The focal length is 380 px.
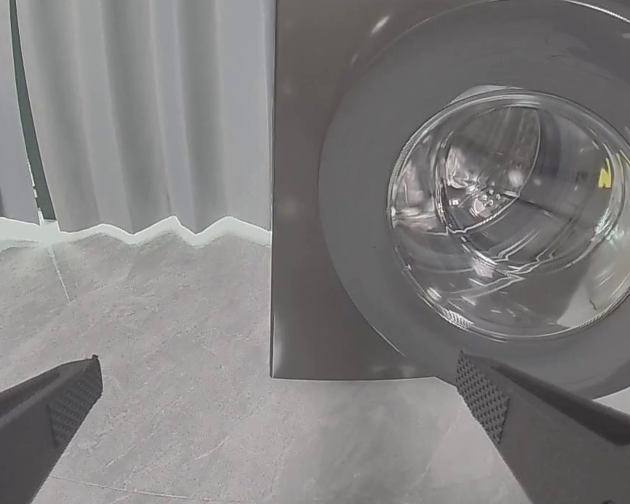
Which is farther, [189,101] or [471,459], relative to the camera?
[189,101]

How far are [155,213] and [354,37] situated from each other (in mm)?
921

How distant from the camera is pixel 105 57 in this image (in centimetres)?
79.7

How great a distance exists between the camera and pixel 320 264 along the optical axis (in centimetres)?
58.0

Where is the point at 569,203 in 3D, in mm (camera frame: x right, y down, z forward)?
(410, -61, 554)

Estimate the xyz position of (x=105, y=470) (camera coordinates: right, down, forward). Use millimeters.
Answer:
(-338, 389, 558)

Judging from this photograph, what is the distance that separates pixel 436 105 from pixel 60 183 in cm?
105.8

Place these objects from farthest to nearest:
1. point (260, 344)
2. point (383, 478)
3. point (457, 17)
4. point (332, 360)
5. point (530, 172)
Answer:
point (260, 344) → point (332, 360) → point (383, 478) → point (530, 172) → point (457, 17)

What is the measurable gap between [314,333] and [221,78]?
0.688m

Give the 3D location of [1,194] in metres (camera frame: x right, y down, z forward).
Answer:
(-0.992, -0.140, 0.954)

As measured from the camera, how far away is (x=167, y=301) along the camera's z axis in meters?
0.917

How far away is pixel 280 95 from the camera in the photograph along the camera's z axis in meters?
0.433

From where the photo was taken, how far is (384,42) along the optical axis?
1.316 feet

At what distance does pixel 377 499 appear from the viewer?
23.11 inches

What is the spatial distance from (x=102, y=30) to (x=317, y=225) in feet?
2.537

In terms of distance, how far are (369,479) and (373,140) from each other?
54.7 cm

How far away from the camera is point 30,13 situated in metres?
0.678

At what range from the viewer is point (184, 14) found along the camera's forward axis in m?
0.781

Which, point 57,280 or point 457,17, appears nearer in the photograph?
point 457,17

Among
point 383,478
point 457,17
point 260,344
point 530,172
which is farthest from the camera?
point 260,344

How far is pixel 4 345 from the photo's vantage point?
707 mm

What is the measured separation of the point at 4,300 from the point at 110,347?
36.5 cm

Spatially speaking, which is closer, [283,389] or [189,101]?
[283,389]
